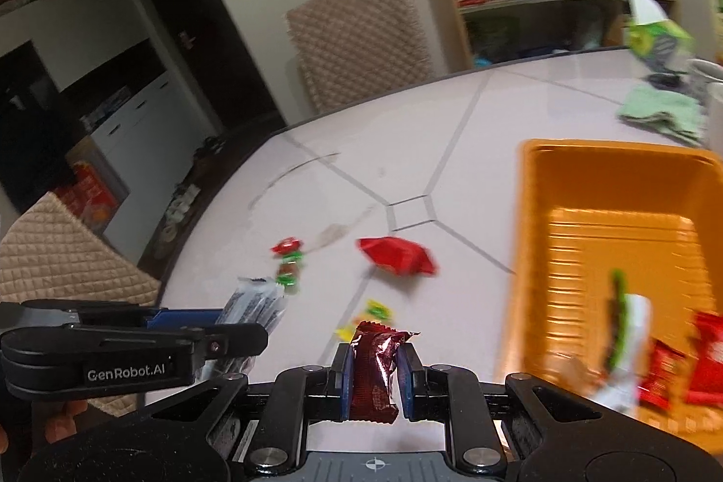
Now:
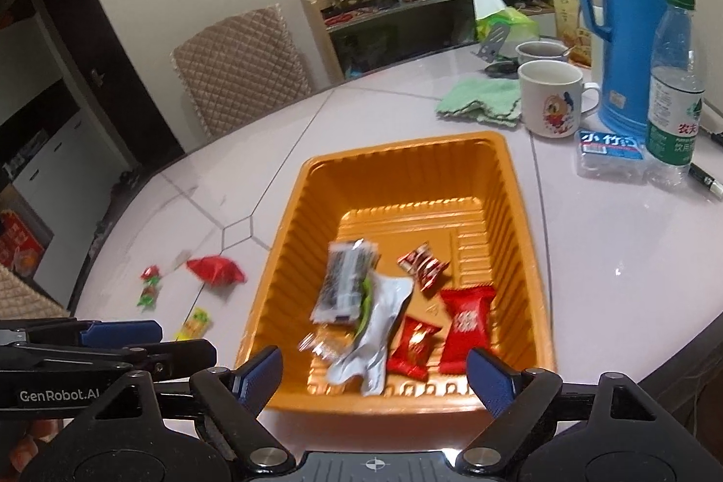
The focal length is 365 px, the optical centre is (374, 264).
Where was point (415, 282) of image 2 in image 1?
[649, 300]
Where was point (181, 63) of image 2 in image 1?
[295, 26]
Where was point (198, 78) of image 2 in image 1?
[312, 44]
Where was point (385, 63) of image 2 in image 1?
[505, 54]
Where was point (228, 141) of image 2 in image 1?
[370, 109]
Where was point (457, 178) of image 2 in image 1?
[673, 193]
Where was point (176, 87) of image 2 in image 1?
[282, 53]
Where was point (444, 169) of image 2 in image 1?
[664, 181]
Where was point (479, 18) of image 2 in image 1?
[635, 24]
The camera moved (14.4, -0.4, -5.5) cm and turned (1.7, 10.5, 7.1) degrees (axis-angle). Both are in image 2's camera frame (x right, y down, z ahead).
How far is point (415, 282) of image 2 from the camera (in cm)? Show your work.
Same point in image 1: (649, 300)
Lens distortion: too large to triangulate
Estimated depth ≈ 33.0 cm
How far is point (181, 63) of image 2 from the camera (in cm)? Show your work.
Same point in image 1: (295, 26)
Lens distortion: too large to triangulate
Estimated depth ≈ 102.0 cm
